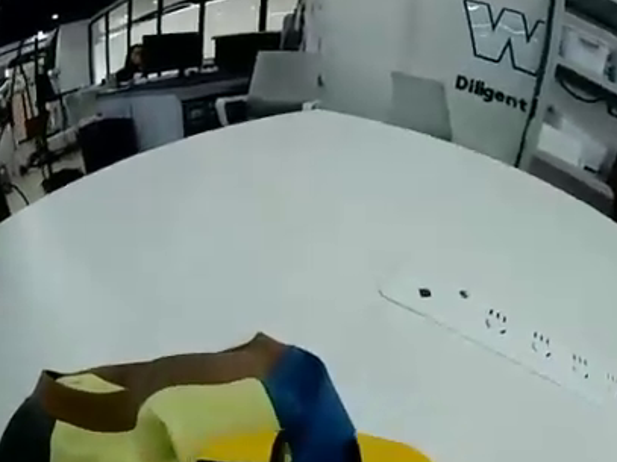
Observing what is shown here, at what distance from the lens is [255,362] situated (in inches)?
5.75

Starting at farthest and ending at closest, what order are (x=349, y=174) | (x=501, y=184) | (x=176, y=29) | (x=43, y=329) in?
1. (x=176, y=29)
2. (x=501, y=184)
3. (x=349, y=174)
4. (x=43, y=329)

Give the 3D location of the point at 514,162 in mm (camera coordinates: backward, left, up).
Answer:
(-1909, -1443, 550)

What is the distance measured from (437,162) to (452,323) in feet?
1.32

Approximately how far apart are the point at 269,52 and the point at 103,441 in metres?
2.19

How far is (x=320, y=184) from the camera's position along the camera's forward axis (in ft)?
1.25

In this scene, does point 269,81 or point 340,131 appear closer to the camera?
point 340,131

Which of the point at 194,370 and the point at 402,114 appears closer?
the point at 194,370

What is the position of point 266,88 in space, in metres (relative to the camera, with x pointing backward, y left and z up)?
(-1.912, 0.263, 0.929)

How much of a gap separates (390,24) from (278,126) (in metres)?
1.75

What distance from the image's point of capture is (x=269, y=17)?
2.91 meters

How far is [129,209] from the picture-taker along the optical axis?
0.31m

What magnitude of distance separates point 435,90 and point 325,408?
73.92 inches

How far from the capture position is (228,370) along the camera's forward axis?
0.462 ft

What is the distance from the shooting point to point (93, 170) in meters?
2.08

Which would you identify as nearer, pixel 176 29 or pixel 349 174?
pixel 349 174

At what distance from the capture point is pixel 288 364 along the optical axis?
0.479 ft

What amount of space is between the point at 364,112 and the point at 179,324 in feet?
7.17

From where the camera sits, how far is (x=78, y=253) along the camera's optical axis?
0.24 m

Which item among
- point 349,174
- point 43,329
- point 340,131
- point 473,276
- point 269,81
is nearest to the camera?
point 43,329

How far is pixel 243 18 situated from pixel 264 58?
6.141ft

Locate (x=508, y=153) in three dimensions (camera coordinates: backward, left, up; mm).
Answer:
(-1916, -1397, 611)

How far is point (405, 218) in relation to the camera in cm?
32.2
